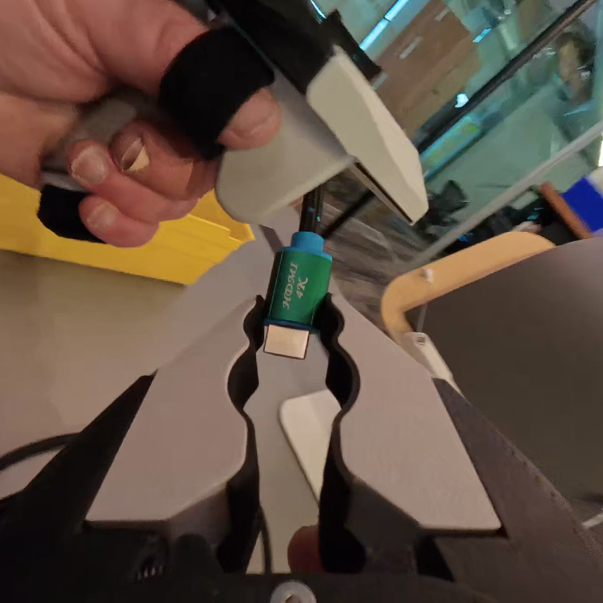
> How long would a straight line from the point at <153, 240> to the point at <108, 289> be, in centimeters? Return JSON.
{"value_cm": 7}
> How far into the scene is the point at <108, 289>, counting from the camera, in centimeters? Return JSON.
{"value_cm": 37}
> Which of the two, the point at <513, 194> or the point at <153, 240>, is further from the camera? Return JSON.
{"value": "point at <513, 194>"}
